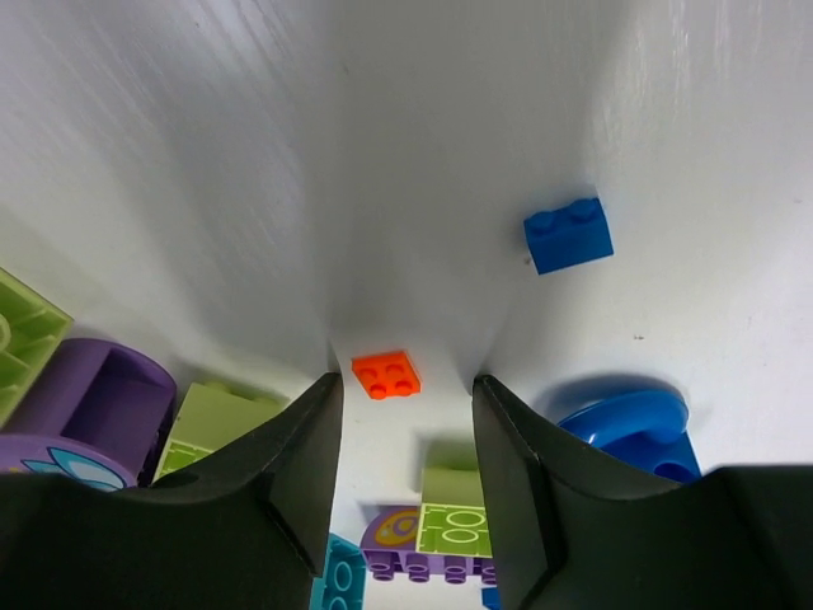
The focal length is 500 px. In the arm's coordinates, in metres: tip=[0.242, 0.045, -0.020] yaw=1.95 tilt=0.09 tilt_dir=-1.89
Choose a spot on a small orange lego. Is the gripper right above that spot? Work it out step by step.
Small orange lego: pixel (388, 375)
Spot straight below the gripper: (406, 383)
Offset right in the image: about -0.005 m
Offset up in the image: about 0.007 m
Image right, in the arm's axes = (cos(yaw), sin(yaw)) = (cos(1.95), sin(1.95)) = (-0.370, 0.929)
Image up, in the arm's axes = (-sin(yaw), cos(yaw)) = (-0.929, -0.370)
Move = offset right * image right + offset up * image up = -0.005 * (-0.370, 0.929) + 0.007 * (-0.929, -0.370) = (-0.005, -0.007) m
Target = tip + move = (0.242, 0.045) + (-0.005, -0.007) = (0.237, 0.038) m
Length of the move = sqrt((-0.005)^2 + (-0.007)^2) = 0.009 m
Lined up (within 0.02 m)? 0.009 < 0.02, so yes
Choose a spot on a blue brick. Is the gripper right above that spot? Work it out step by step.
Blue brick: pixel (568, 235)
Spot straight below the gripper: (406, 383)
Offset right in the image: about 0.033 m
Offset up in the image: about 0.062 m
Image right, in the arm's axes = (cos(yaw), sin(yaw)) = (cos(1.95), sin(1.95)) = (-0.370, 0.929)
Image up, in the arm's axes = (-sin(yaw), cos(yaw)) = (-0.929, -0.370)
Move = offset right * image right + offset up * image up = 0.033 * (-0.370, 0.929) + 0.062 * (-0.929, -0.370) = (-0.070, 0.008) m
Target = tip + move = (0.242, 0.045) + (-0.070, 0.008) = (0.172, 0.053) m
Length of the move = sqrt((-0.070)^2 + 0.008^2) = 0.070 m
Lined up (within 0.02 m)? 0.070 >= 0.02, so no
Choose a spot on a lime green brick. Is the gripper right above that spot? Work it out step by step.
Lime green brick: pixel (34, 327)
Spot straight below the gripper: (406, 383)
Offset right in the image: about -0.096 m
Offset up in the image: about 0.026 m
Image right, in the arm's axes = (cos(yaw), sin(yaw)) = (cos(1.95), sin(1.95)) = (-0.370, 0.929)
Image up, in the arm's axes = (-sin(yaw), cos(yaw)) = (-0.929, -0.370)
Move = offset right * image right + offset up * image up = -0.096 * (-0.370, 0.929) + 0.026 * (-0.929, -0.370) = (0.011, -0.099) m
Target = tip + move = (0.242, 0.045) + (0.011, -0.099) = (0.253, -0.054) m
Length of the move = sqrt(0.011^2 + (-0.099)^2) = 0.100 m
Lined up (within 0.02 m)? 0.100 >= 0.02, so no
